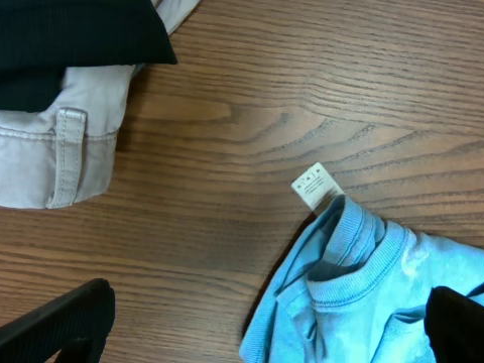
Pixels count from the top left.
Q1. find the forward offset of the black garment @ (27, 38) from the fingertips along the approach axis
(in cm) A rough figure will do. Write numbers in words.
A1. five centimetres

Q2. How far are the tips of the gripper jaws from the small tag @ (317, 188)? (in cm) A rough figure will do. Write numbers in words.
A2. fifteen centimetres

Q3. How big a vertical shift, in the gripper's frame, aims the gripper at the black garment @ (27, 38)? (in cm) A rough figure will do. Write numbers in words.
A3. seven centimetres up

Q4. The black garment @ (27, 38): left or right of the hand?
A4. left

